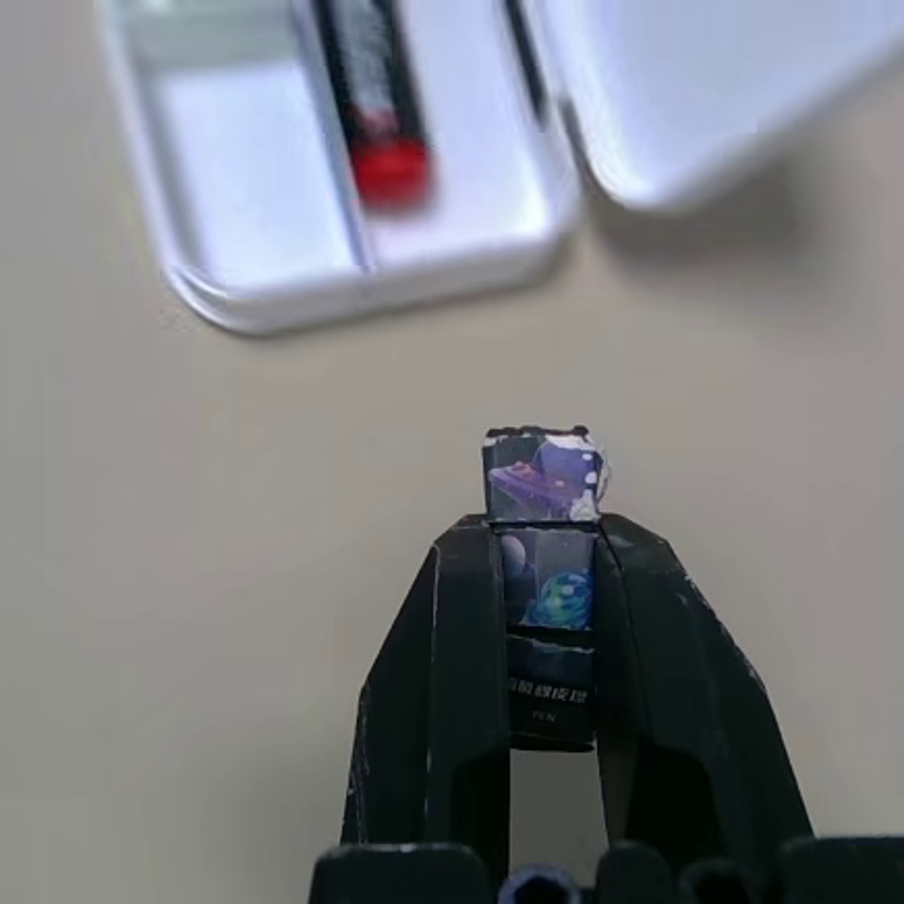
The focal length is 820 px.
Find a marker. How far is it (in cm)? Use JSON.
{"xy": [401, 164], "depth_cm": 16.9}
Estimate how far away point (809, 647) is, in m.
0.190
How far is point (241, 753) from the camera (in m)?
0.160
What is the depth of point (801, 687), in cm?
18.8
